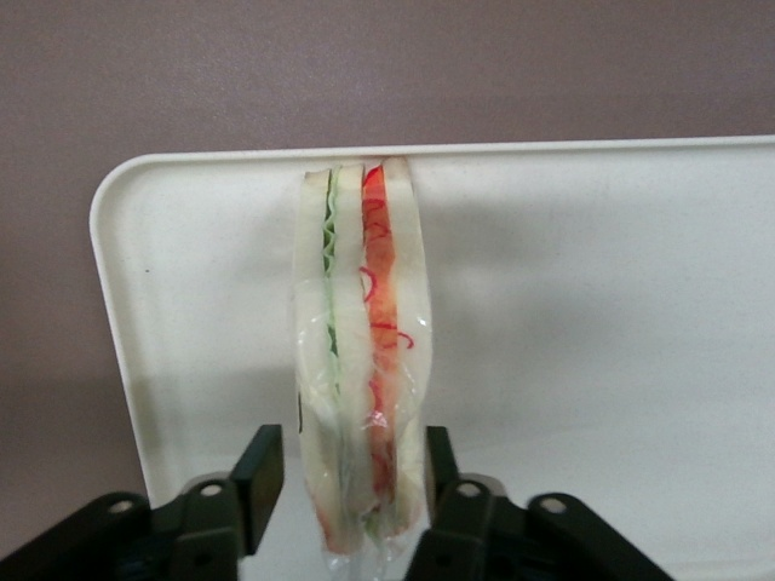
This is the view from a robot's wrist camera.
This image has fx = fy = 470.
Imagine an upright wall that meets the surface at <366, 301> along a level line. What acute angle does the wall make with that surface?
Approx. 45 degrees
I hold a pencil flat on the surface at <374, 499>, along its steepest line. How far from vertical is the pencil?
Approx. 86 degrees
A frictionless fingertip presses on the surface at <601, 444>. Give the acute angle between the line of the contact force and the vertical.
Approx. 0 degrees
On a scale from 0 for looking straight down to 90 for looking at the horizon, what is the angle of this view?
Approx. 16 degrees
